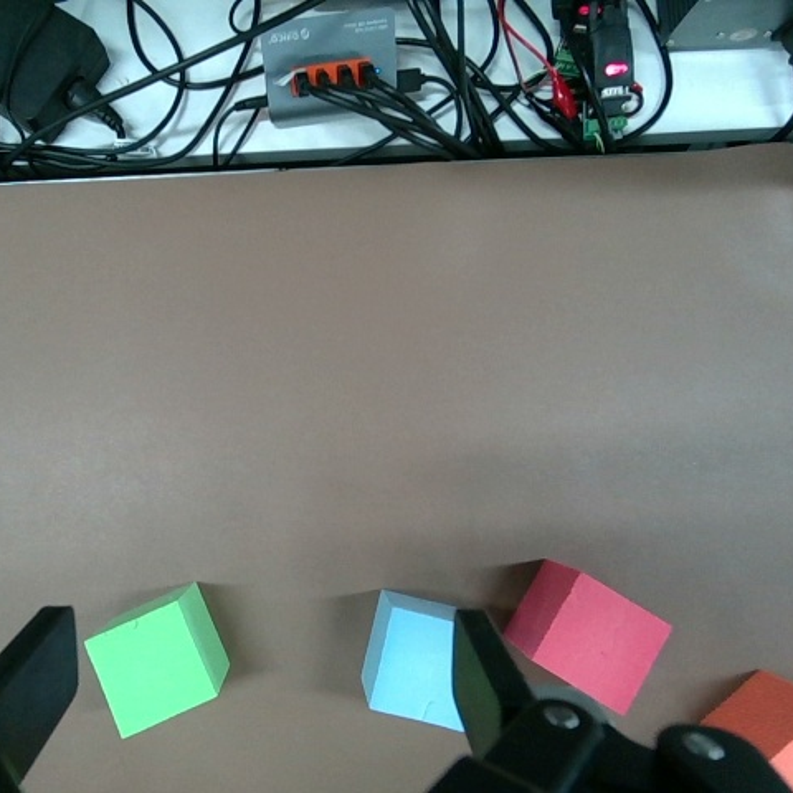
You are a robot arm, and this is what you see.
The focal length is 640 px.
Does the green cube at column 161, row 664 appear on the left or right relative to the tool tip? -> left
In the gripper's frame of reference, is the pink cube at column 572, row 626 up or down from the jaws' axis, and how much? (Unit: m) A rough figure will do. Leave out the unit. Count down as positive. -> 0.09
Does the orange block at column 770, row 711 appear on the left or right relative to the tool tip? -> right
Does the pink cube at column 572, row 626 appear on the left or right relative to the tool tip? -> right
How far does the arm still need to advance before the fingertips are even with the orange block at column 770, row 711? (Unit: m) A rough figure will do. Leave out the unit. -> 0.21
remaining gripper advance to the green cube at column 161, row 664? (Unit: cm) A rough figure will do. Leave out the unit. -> 20
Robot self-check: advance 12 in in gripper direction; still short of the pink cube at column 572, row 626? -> no
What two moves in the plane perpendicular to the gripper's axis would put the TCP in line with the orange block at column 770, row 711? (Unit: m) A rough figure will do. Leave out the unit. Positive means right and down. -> 0.30, 0.15
